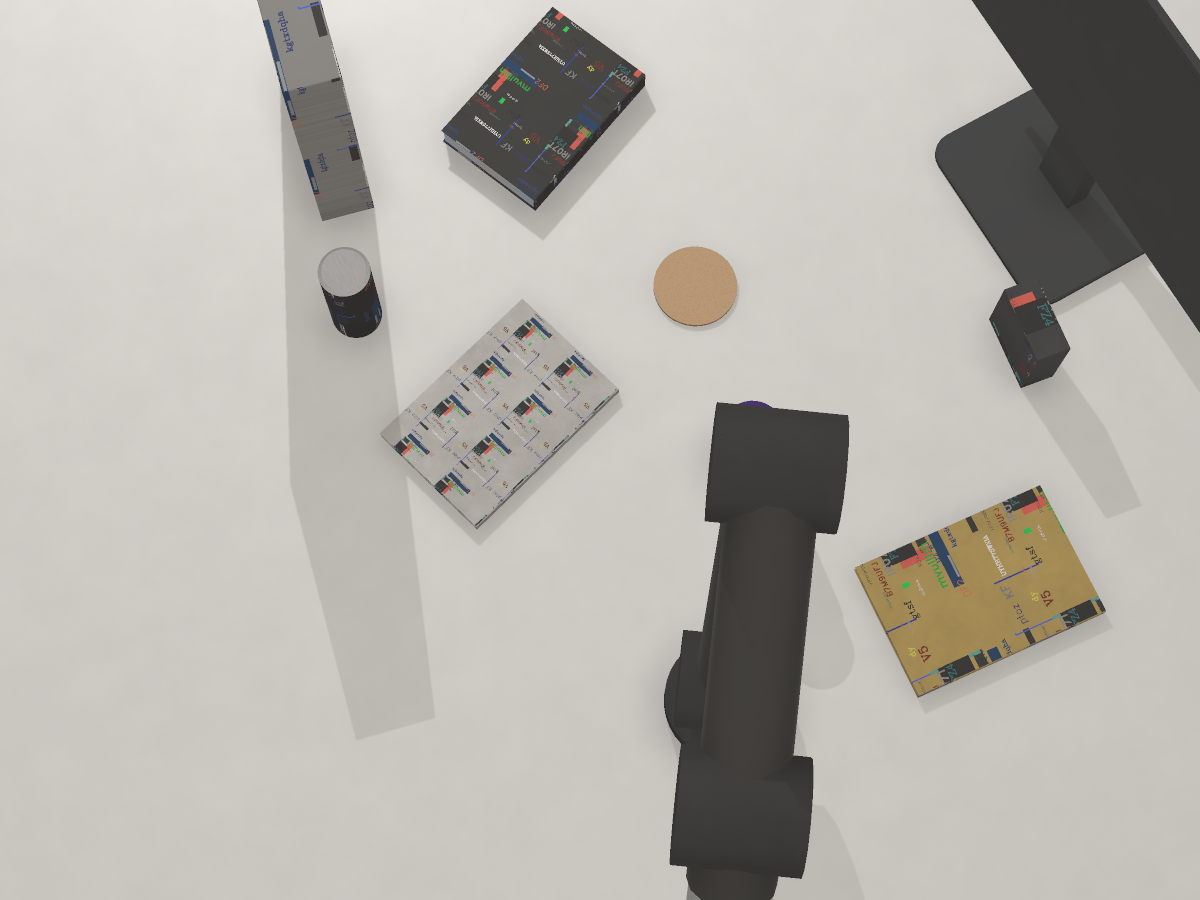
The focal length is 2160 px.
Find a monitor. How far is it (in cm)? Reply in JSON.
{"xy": [1104, 135], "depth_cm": 212.2}
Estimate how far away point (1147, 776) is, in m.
2.16
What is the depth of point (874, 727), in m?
2.17
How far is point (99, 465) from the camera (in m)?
2.25
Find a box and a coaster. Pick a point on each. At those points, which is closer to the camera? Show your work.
Box: pixel (317, 104), depth ≈ 206.6 cm
Coaster: pixel (695, 286), depth ≈ 230.2 cm
Compare the depths: 206.6 < 230.2
Closer: box
